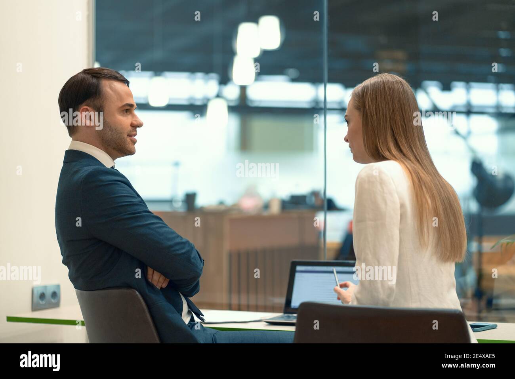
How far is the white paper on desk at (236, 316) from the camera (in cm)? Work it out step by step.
Endpoints: (204, 313), (278, 313)
True span ≈ 18.7 cm
Apparent span = 278 − 204 = 74 px
Focal length ≈ 1830 px
Distance = focal length × true span ÷ apparent span = 1830 × 18.7 ÷ 74 = 462.4 cm
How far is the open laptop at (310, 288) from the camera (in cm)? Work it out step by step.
Endpoints: (264, 321), (354, 263)
True span ≈ 27.1 cm
Apparent span = √((354 − 264)² + (321 − 263)²) = 107 px
Distance = focal length × true span ÷ apparent span = 1830 × 27.1 ÷ 107 = 463.5 cm
